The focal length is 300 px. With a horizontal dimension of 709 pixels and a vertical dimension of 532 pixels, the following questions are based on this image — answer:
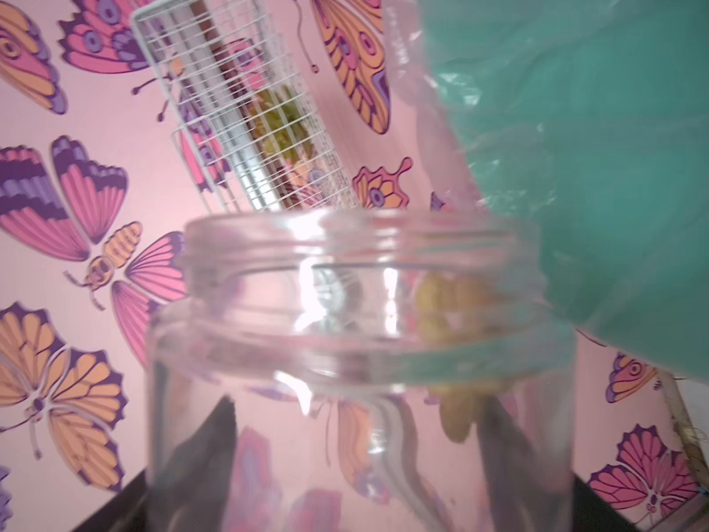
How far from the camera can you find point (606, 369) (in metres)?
0.445

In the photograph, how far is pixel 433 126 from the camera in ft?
0.578

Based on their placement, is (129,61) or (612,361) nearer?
(129,61)

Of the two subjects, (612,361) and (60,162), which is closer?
(60,162)

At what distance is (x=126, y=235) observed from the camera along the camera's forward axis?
377 mm

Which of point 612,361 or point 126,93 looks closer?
point 126,93

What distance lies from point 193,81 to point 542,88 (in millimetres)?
378

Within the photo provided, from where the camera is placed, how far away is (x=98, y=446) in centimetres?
39.9

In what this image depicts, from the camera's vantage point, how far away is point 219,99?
0.352 meters

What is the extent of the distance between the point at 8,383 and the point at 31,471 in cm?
11.3

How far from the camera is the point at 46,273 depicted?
0.374m

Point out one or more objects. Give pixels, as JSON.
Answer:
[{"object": "open jar", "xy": [352, 295]}]

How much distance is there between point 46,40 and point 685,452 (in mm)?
1028

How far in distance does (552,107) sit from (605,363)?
17.48 inches

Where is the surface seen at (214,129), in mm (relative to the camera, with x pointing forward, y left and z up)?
(346, 162, 149)

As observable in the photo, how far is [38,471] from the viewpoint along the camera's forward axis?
1.299 feet

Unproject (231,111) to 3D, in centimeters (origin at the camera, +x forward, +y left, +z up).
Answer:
(35.0, 14.4, 17.0)

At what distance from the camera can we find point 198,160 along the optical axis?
1.231ft
